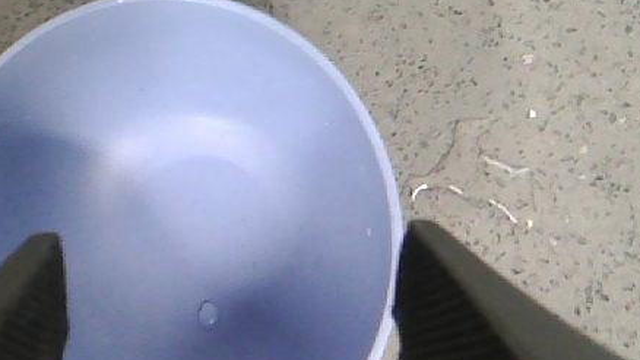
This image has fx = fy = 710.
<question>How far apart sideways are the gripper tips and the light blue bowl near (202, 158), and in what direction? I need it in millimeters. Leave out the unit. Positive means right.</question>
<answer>-11</answer>
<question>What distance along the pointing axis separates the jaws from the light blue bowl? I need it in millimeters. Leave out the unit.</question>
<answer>153</answer>
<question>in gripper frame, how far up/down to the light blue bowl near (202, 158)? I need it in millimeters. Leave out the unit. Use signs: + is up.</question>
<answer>-55</answer>
